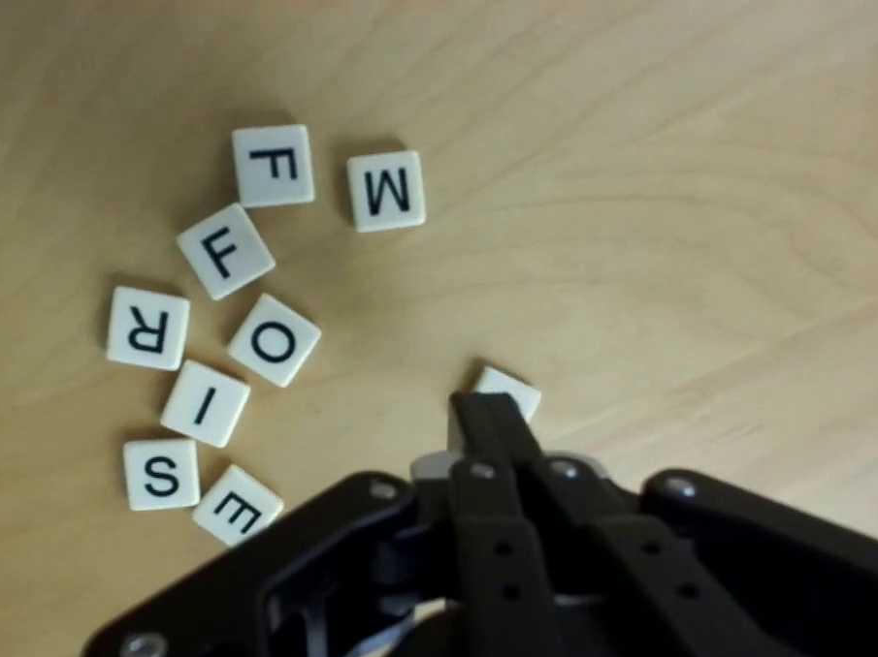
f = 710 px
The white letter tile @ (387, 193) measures 1.9 centimetres across.
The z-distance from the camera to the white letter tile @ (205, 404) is 18.8 centimetres.
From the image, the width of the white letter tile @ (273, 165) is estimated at 1.9 centimetres.
